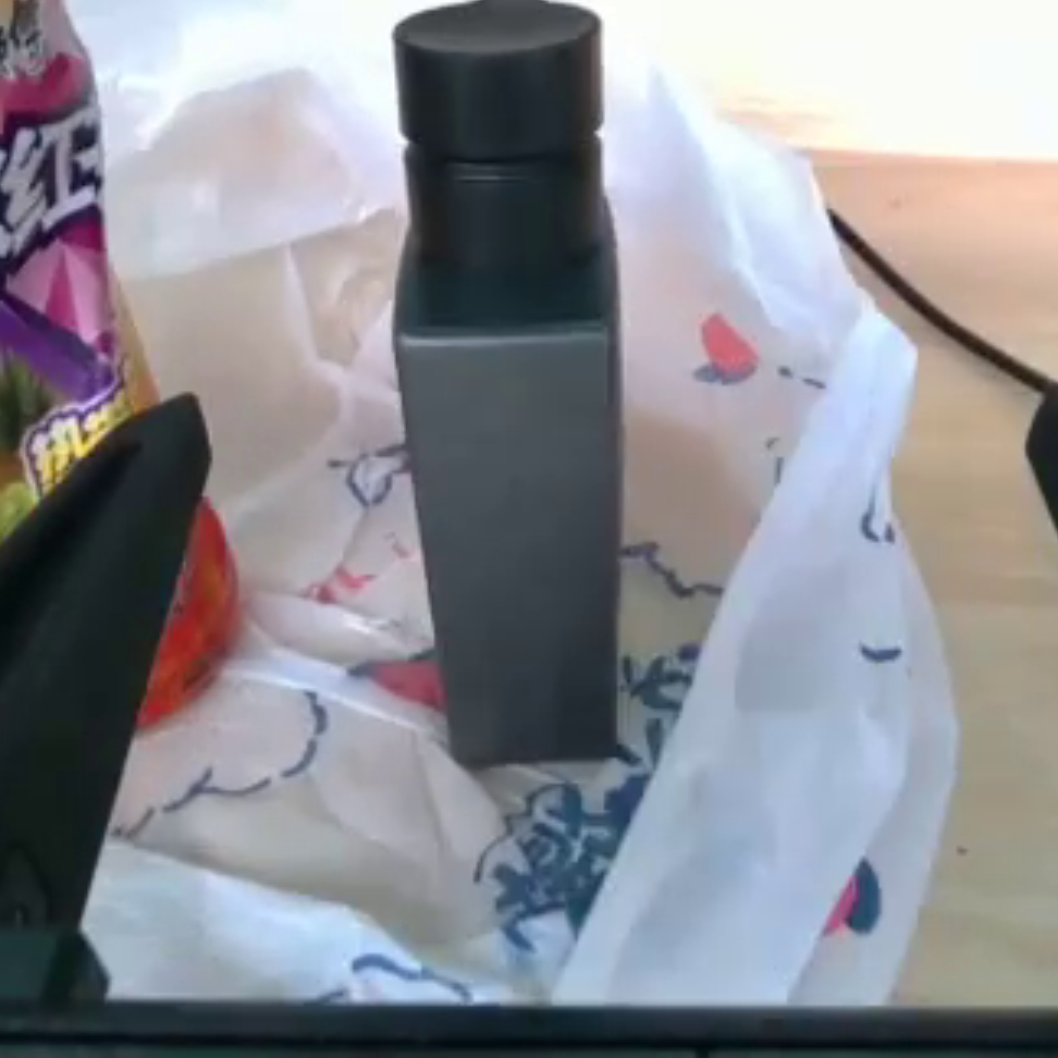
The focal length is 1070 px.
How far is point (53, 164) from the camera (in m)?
0.162
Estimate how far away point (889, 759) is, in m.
0.171
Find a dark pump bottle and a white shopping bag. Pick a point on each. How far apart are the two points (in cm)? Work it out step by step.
Dark pump bottle: pixel (504, 318), depth ≈ 15.7 cm
White shopping bag: pixel (331, 873), depth ≈ 19.6 cm
Offset in the image plane ≈ 10.2 cm
Depth offset = 19.6 − 15.7 = 3.9 cm
Distance = √(offset in the image plane² + depth offset²) = √(10.2² + 3.9²) = 10.9 cm
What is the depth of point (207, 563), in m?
0.224
